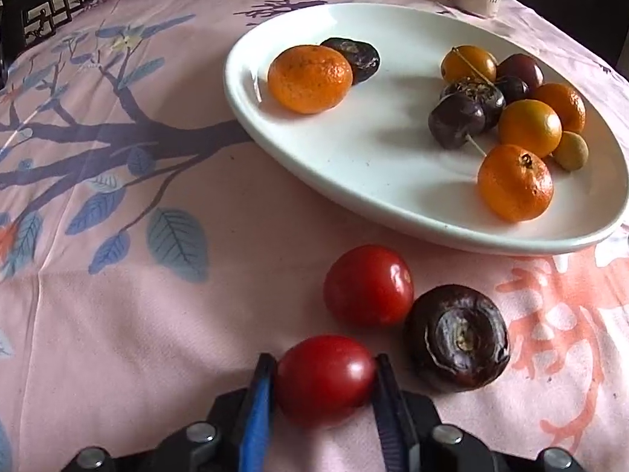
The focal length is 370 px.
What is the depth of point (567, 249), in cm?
12.3
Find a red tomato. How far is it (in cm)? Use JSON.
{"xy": [367, 290], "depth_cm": 11.9}
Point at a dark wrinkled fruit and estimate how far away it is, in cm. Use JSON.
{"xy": [454, 332], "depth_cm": 12.0}
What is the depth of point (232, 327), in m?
0.135
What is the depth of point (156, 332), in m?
0.130
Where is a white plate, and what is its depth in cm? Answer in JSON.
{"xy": [370, 154], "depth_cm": 18.2}
